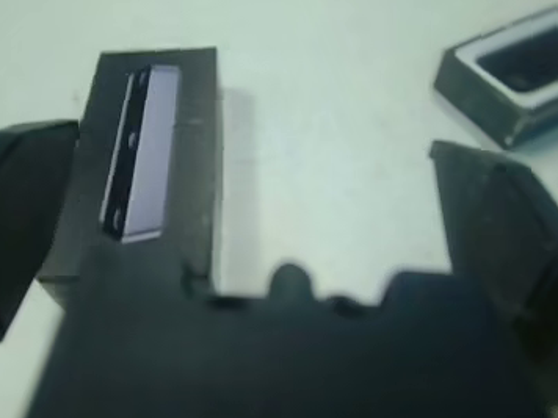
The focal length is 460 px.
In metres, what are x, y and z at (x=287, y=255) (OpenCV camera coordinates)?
(0.003, 0.017, 0.173)

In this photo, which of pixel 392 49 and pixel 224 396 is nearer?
pixel 224 396

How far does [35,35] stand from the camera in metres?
0.25

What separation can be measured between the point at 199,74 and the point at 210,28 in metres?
0.07

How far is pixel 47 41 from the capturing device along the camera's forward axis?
244 millimetres

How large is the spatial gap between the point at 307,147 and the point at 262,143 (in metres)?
0.02

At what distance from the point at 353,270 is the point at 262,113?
0.286 feet

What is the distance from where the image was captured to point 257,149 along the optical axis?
20.2 centimetres

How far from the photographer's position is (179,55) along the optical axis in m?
0.20

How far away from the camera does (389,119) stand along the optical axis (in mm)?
213

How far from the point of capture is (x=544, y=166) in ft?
0.65

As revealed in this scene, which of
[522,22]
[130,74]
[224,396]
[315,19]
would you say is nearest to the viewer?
[224,396]

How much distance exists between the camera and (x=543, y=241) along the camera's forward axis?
7.8 cm

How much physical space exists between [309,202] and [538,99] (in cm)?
10.0

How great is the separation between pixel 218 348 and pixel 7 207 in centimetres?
5.8

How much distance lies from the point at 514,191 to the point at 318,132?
0.421 feet

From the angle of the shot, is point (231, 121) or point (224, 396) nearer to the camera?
point (224, 396)

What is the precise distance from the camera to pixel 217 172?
6.62 inches

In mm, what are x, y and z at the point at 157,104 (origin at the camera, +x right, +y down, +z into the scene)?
(-50, -43, 184)

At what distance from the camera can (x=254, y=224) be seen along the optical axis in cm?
18.1

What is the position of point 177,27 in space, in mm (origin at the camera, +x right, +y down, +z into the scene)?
(-57, -102, 251)

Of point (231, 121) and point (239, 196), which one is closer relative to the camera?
point (239, 196)

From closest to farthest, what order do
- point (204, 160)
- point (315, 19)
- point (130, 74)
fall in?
1. point (204, 160)
2. point (130, 74)
3. point (315, 19)
